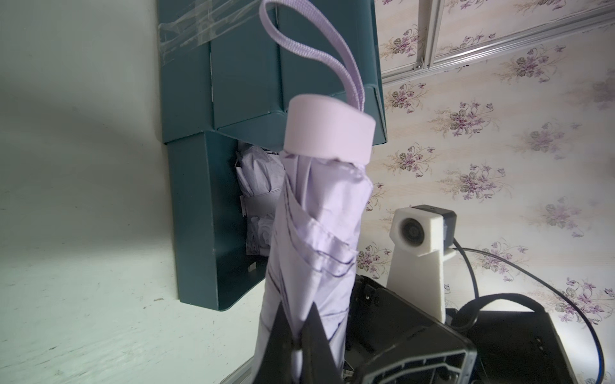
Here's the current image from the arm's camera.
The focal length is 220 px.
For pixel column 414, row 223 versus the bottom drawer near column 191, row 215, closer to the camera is pixel column 414, row 223.
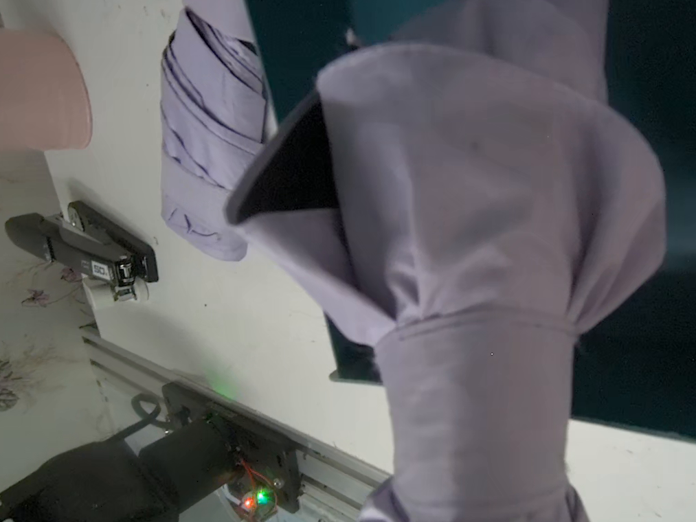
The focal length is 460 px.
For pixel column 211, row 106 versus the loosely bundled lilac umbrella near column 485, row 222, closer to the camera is the loosely bundled lilac umbrella near column 485, row 222.
